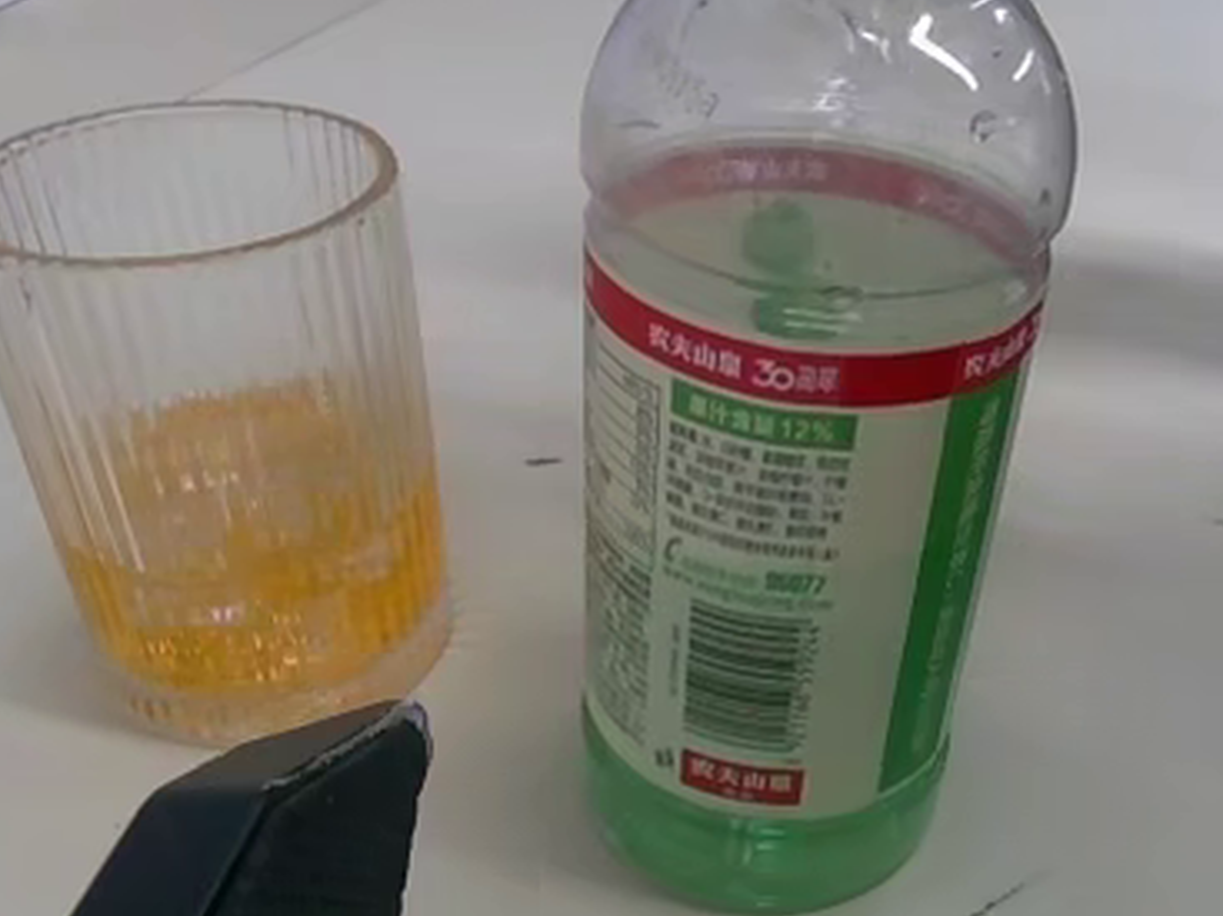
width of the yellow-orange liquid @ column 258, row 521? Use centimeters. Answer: 6.4 centimeters.
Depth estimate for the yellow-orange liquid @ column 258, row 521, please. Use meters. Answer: 0.219 meters.
